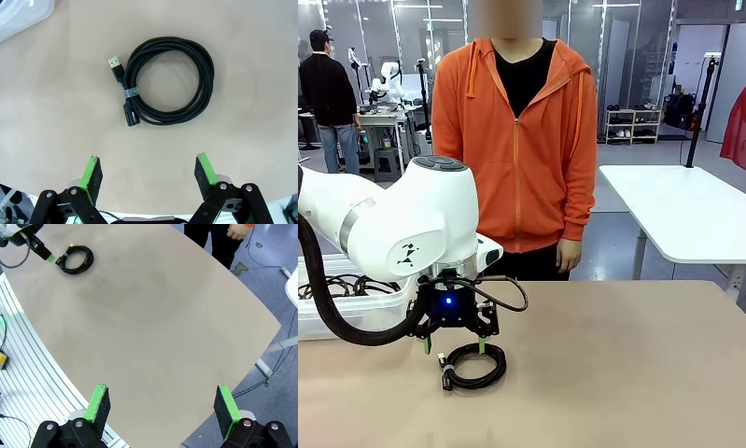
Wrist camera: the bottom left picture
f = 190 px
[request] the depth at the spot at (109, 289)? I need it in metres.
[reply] That's 0.568 metres.
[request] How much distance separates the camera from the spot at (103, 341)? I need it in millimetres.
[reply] It's about 534 millimetres away.
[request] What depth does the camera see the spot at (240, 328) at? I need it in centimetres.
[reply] Looks like 52.8 centimetres.
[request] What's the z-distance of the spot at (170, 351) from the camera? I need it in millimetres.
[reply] 522 millimetres or so.
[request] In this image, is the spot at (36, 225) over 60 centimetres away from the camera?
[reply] No
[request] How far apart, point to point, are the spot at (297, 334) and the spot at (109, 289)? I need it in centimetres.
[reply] Close to 174.6 centimetres.
